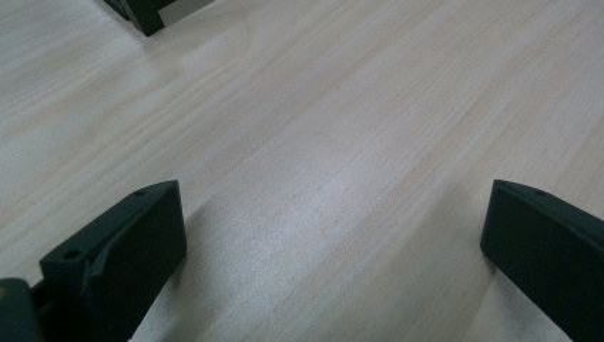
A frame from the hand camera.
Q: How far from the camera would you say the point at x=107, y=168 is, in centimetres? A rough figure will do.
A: Roughly 11 cm.
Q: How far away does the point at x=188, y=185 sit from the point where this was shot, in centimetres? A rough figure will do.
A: Depth: 11 cm.
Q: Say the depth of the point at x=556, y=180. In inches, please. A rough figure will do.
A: 4 in or so.
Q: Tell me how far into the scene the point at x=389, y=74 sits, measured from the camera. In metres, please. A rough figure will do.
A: I'd say 0.13 m.
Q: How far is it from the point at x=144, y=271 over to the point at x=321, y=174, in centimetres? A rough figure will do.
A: Roughly 7 cm in a straight line.
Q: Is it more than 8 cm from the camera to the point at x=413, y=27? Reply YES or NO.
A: YES
